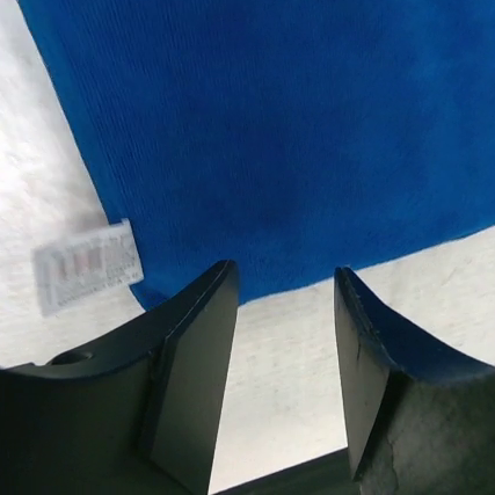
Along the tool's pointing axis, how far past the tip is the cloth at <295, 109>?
2.3 inches
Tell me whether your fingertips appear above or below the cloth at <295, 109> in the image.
below
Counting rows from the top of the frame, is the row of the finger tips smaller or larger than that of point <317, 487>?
smaller
